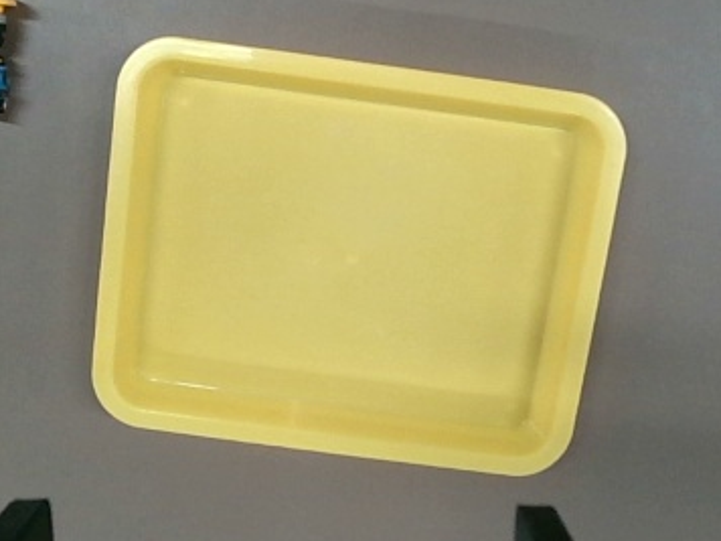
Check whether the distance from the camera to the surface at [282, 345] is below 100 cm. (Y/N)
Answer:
Y
